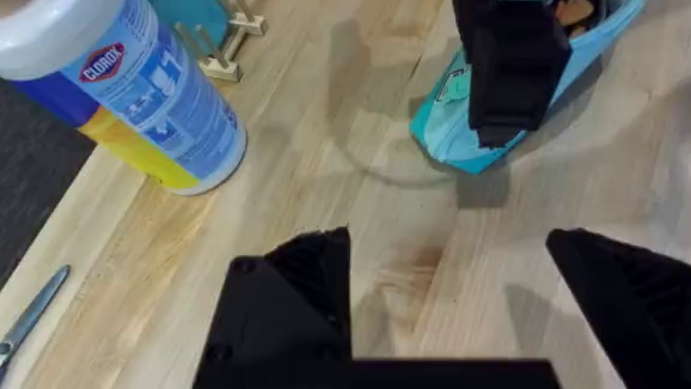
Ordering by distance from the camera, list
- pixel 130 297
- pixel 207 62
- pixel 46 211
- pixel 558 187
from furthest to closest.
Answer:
pixel 46 211, pixel 207 62, pixel 130 297, pixel 558 187

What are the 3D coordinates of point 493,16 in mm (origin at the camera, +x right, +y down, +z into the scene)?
(77, -92, 227)

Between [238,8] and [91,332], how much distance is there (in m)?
0.374

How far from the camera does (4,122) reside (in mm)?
1860

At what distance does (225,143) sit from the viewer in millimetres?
416

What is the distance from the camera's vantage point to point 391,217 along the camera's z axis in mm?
389

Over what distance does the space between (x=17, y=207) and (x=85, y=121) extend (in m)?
1.704

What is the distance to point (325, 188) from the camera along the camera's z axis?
41.6cm

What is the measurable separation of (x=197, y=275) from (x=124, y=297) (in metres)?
0.076

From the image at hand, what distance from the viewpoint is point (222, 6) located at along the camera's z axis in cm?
49.7

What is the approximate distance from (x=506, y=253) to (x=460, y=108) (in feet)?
0.406

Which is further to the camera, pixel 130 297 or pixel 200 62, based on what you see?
pixel 200 62

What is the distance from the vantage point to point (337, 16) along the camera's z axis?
50.1cm

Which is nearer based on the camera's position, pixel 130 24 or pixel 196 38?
pixel 130 24

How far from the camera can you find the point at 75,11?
0.262 meters

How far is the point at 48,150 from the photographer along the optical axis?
1.739m

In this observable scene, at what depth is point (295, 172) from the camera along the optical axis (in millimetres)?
430

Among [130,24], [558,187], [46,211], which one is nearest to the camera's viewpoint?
[130,24]

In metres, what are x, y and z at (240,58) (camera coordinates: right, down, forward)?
(-0.120, -0.157, 0.508)

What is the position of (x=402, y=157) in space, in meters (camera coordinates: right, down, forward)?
(0.054, -0.035, 0.411)

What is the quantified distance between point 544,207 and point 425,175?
0.104 meters

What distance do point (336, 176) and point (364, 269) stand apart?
0.096 m
